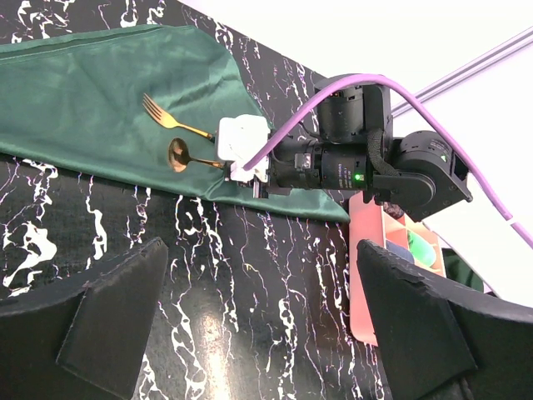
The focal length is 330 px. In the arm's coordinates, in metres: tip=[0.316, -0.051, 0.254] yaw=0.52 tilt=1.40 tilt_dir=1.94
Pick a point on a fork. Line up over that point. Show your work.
Fork: at (161, 117)
Where the gripper would land: (103, 309)
Offset right in the picture ≈ 0.015 m
Offset up in the picture ≈ 0.250 m
Picture right, in the arm's axes = (cos(yaw), sin(yaw)) = (cos(0.52), sin(0.52)) = (0.868, 0.497)
Picture up, in the arm's axes = (-sin(yaw), cos(yaw)) = (-0.497, 0.868)
Move = offset right · picture right + offset up · picture up = 0.015 · (0.868, 0.497) + 0.250 · (-0.497, 0.868) = (-0.111, 0.224) m
Target = tip + move = (0.316, -0.051) + (-0.111, 0.224) = (0.205, 0.173) m
Distance to move = √((-0.111)² + 0.224²) = 0.250 m
Already lined up (within 0.02 m)? 0.250 ≥ 0.02, so no
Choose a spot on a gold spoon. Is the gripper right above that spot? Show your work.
Gold spoon: at (180, 157)
Where the gripper would land: (103, 309)
Offset right in the picture ≈ 0.051 m
Offset up in the picture ≈ 0.201 m
Picture right, in the arm's axes = (cos(yaw), sin(yaw)) = (cos(0.52), sin(0.52)) = (0.868, 0.497)
Picture up, in the arm's axes = (-sin(yaw), cos(yaw)) = (-0.497, 0.868)
Move = offset right · picture right + offset up · picture up = 0.051 · (0.868, 0.497) + 0.201 · (-0.497, 0.868) = (-0.056, 0.200) m
Target = tip + move = (0.316, -0.051) + (-0.056, 0.200) = (0.260, 0.149) m
Distance to move = √((-0.056)² + 0.200²) = 0.208 m
Lined up (within 0.02 m)? 0.208 ≥ 0.02, so no
